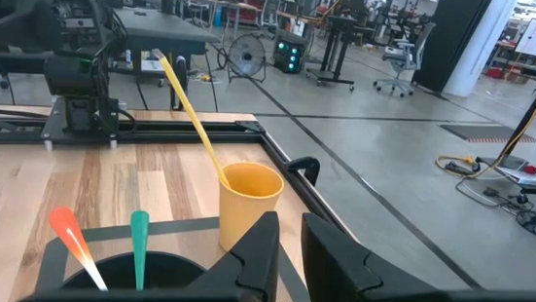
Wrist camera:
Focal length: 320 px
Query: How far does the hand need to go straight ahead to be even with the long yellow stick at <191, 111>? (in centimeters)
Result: 22.2
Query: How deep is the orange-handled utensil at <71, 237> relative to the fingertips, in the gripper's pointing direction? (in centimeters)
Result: 13.7
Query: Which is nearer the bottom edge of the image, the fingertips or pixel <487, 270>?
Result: Pixel <487, 270>
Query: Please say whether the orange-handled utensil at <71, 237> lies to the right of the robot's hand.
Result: No
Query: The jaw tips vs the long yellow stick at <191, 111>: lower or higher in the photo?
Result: Lower
